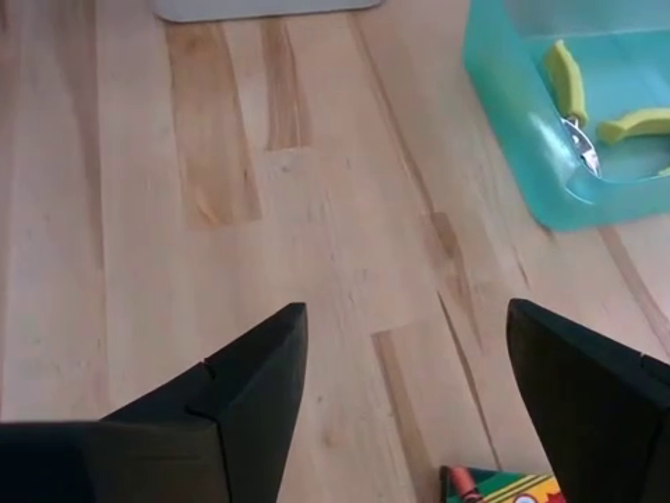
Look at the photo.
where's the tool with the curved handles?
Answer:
in the plastic container at the top right
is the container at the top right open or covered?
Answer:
it's open at the top, with no lid on it.
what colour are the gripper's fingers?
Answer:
the gripper's fingers are black.
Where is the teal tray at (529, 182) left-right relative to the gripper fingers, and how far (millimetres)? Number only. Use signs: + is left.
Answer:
-87
